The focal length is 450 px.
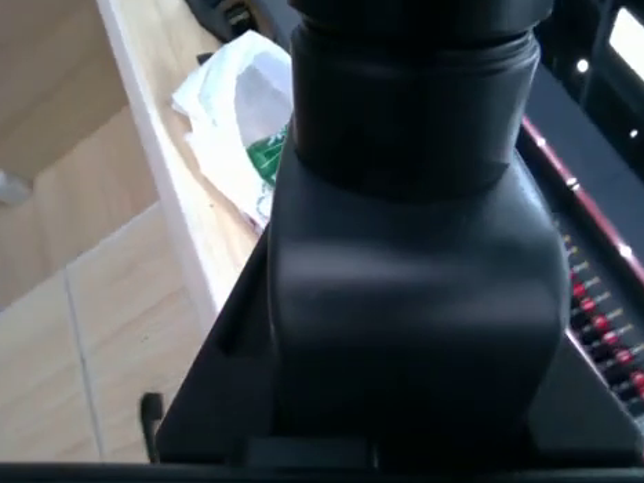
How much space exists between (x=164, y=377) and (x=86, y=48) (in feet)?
3.475

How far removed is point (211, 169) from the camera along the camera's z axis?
0.467 m

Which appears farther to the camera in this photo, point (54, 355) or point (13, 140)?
point (13, 140)

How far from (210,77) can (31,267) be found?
42.77 inches

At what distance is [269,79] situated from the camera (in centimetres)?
60.2

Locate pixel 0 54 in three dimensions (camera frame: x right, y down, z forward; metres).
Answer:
(-0.721, -0.421, 1.033)

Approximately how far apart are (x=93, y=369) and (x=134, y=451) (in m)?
0.075

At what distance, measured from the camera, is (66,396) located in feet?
1.178

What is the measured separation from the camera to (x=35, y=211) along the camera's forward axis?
140.9 centimetres

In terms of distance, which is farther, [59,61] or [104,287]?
[59,61]

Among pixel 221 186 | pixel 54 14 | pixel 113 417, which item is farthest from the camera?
pixel 54 14

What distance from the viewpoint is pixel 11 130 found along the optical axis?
3.868 ft

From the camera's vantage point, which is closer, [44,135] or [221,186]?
[221,186]

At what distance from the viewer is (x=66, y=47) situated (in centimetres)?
107.3

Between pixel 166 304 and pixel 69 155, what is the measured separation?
1180mm

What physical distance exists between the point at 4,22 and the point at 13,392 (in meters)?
0.945

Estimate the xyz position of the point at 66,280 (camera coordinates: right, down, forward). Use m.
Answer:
(-0.216, 0.033, 0.390)

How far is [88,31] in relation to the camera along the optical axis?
3.479ft

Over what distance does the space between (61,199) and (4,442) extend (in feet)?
3.757

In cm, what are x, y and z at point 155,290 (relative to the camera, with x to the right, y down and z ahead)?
(-12.3, 3.6, 33.9)

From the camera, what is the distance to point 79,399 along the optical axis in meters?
0.351

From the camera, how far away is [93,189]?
1.313m

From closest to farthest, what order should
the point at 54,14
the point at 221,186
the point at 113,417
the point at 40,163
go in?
the point at 113,417 → the point at 221,186 → the point at 54,14 → the point at 40,163
